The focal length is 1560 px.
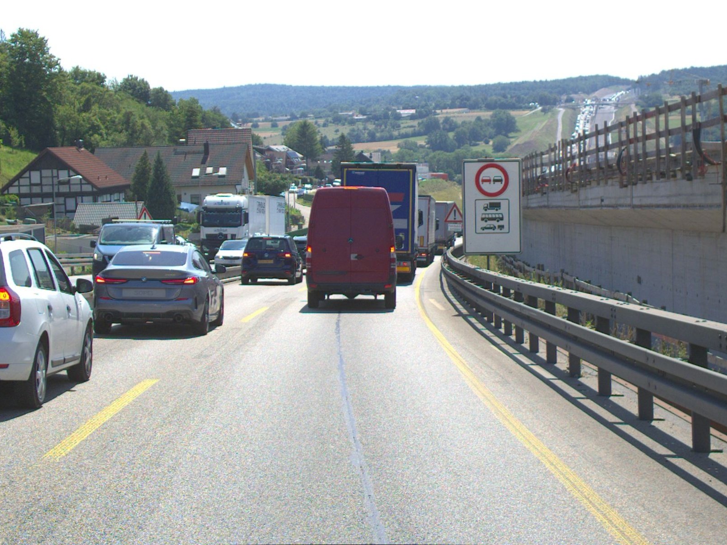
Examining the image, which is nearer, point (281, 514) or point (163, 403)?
point (281, 514)

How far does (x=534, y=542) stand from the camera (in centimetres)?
794

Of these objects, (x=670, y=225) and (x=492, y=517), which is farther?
(x=670, y=225)

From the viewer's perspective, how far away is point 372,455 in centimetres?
1108

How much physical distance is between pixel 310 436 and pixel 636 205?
2955 centimetres

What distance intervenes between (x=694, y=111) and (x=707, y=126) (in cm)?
107

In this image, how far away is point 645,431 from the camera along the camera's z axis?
41.7 feet

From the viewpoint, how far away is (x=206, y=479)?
9.89 m

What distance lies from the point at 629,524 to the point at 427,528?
3.67 ft

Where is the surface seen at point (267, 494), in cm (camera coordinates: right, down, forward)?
(-57, 132, 932)

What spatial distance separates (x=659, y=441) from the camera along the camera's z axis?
12.1 meters

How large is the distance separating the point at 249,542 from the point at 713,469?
403cm

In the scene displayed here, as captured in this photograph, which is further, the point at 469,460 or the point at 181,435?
the point at 181,435

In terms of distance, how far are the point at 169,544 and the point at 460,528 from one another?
159 centimetres

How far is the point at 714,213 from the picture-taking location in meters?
32.4

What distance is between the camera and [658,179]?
3630cm

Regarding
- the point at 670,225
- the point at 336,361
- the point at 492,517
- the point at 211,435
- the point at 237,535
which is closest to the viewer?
the point at 237,535

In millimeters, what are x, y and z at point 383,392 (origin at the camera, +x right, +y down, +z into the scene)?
(200, 1186, 15546)

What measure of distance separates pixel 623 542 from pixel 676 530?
0.49 m

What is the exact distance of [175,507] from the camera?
8959 mm

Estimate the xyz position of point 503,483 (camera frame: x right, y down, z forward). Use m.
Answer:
(0.90, 1.34, 9.98)

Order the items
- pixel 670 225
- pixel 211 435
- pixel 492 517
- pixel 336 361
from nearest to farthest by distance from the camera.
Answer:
pixel 492 517
pixel 211 435
pixel 336 361
pixel 670 225

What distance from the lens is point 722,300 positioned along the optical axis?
35691 mm
